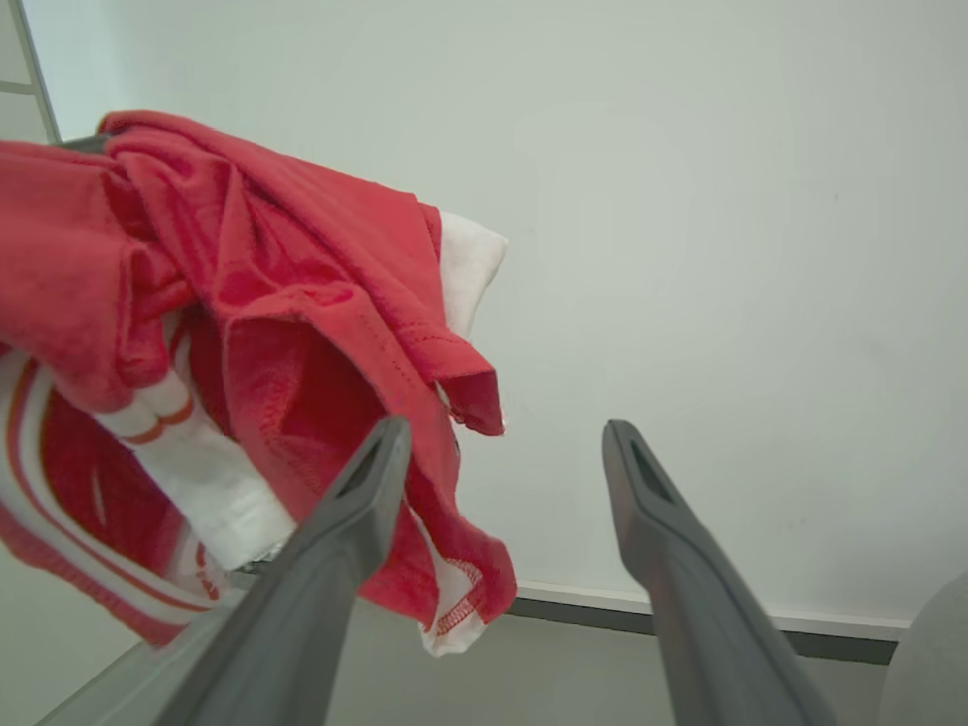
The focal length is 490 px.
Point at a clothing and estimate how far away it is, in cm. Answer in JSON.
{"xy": [194, 283], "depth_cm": 12.7}
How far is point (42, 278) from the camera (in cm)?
10.5
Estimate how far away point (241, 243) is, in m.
0.131
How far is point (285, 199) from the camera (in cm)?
14.0
